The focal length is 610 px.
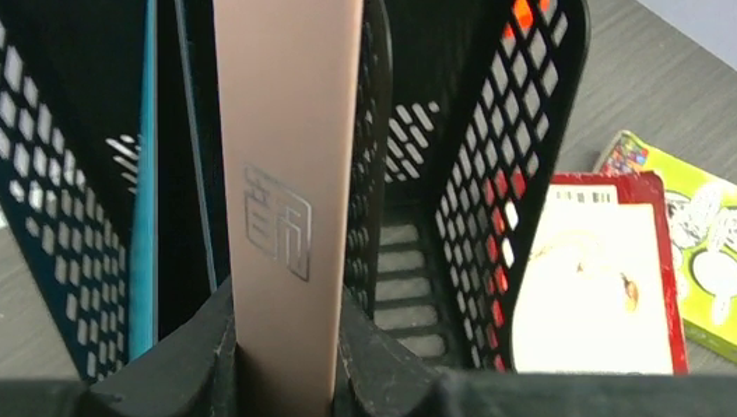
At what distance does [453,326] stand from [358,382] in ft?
1.281

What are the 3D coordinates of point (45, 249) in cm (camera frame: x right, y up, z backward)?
(-17.1, -2.2, -30.0)

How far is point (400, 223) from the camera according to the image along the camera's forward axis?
0.505m

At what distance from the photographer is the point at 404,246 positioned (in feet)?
1.626

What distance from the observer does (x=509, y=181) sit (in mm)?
339

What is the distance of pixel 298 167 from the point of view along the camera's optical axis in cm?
8.2

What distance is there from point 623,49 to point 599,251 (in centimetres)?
26.4

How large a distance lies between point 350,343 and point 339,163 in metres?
0.034

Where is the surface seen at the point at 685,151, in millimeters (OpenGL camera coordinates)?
(282, 51, -580)

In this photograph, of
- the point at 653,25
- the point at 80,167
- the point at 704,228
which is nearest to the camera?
the point at 80,167

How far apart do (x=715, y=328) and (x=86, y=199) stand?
448mm

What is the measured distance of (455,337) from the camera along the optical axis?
45.9 cm

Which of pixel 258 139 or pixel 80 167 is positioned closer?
pixel 258 139

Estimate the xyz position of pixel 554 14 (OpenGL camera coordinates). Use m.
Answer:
(0.080, 0.085, -0.277)

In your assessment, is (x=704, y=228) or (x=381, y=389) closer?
(x=381, y=389)

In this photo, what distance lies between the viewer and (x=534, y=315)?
1.489 ft

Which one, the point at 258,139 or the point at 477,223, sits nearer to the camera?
the point at 258,139

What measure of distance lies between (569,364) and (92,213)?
33.8 centimetres

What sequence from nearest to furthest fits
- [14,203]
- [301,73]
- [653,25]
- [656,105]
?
[301,73]
[14,203]
[656,105]
[653,25]

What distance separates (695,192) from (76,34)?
47.8 cm

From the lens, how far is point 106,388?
76 millimetres

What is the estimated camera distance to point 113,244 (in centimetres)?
38.7

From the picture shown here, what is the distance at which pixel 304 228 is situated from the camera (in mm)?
87
